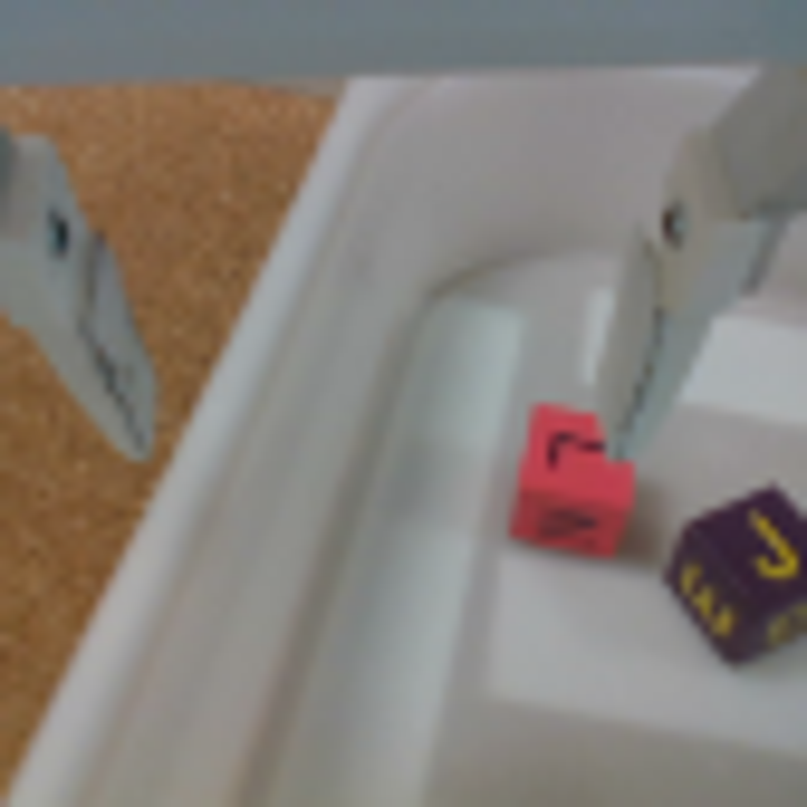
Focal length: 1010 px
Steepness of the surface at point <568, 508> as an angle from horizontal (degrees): 89°
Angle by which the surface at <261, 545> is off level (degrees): 86°
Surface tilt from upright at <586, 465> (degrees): 85°
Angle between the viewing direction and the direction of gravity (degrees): 36°
